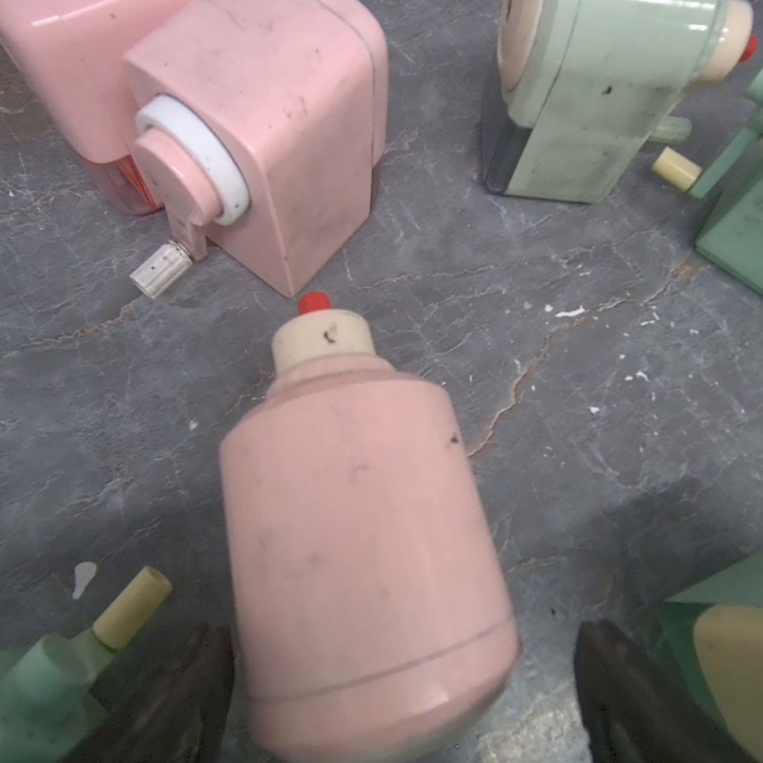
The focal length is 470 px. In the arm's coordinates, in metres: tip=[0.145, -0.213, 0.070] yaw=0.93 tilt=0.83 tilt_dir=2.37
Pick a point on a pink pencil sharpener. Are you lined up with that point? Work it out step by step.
Pink pencil sharpener: pixel (359, 569)
Where the gripper would land, going straight down: (401, 640)
Gap right in the picture: about -0.011 m
Gap up in the picture: about 0.013 m
Picture right, in the arm's axes = (cos(yaw), sin(yaw)) = (cos(0.93), sin(0.93)) = (0.598, 0.802)
Picture up, in the arm's axes = (-sin(yaw), cos(yaw)) = (-0.802, 0.598)
Move = gap right * picture right + gap up * picture up = -0.011 * (0.598, 0.802) + 0.013 * (-0.802, 0.598) = (-0.017, -0.001) m
Goal = tip + move = (0.145, -0.213) + (-0.017, -0.001) = (0.128, -0.214) m
Distance to move = sqrt((-0.017)^2 + (-0.001)^2) = 0.017 m
Lined up (within 0.02 m)? 0.017 < 0.02, so yes
